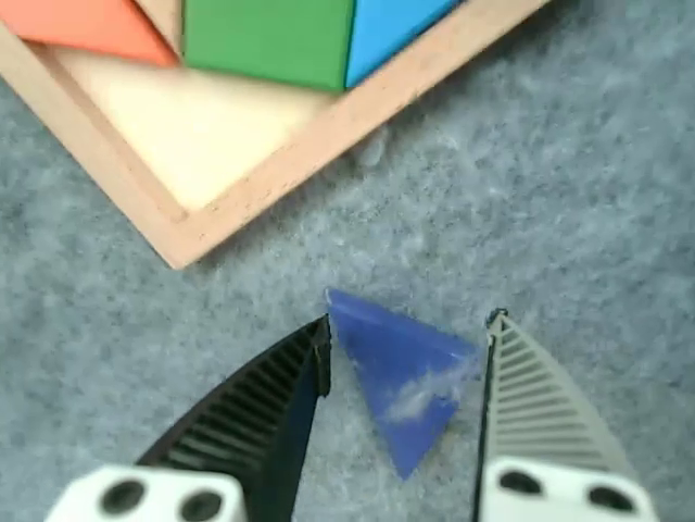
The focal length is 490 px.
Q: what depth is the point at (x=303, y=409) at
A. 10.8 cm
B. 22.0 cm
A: A
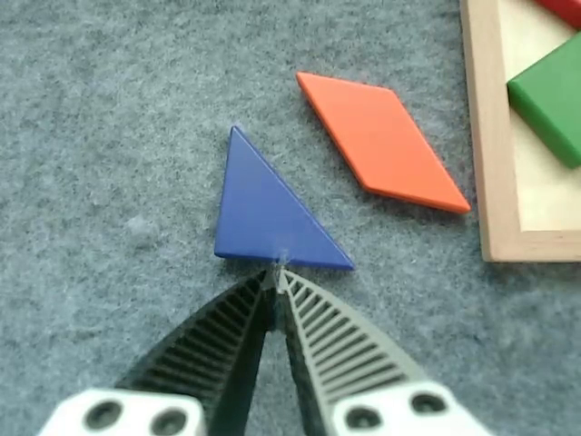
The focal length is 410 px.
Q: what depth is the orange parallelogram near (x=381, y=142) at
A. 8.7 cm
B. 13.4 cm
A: B
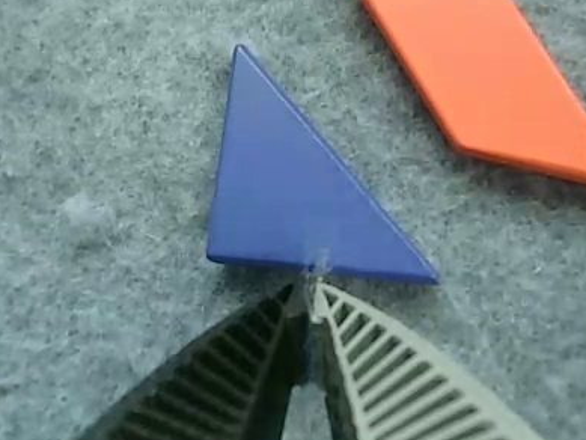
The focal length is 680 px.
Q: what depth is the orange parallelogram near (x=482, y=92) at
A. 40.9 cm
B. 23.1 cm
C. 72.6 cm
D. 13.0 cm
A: D
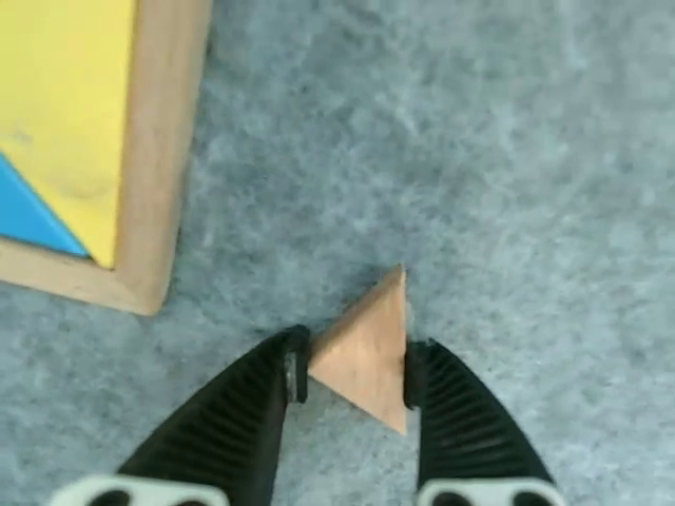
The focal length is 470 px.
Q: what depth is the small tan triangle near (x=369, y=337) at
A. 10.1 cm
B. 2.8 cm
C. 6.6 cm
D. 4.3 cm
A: A
